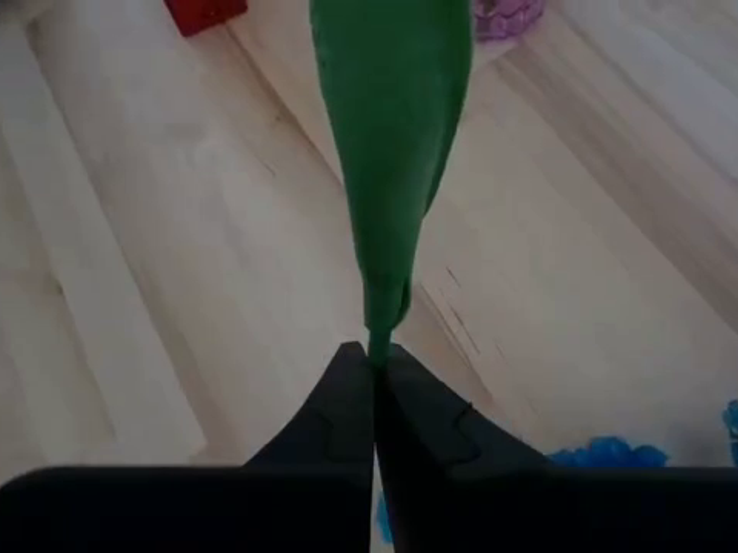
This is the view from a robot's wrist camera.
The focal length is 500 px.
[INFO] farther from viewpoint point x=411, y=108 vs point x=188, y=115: point x=188, y=115
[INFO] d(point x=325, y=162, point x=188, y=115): 11 centimeters
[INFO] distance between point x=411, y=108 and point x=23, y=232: 34 centimeters
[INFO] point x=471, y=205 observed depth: 28 centimeters
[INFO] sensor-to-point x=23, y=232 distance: 32 centimeters
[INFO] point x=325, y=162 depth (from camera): 30 centimeters
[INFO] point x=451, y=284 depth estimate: 27 centimeters
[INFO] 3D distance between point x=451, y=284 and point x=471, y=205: 5 centimeters
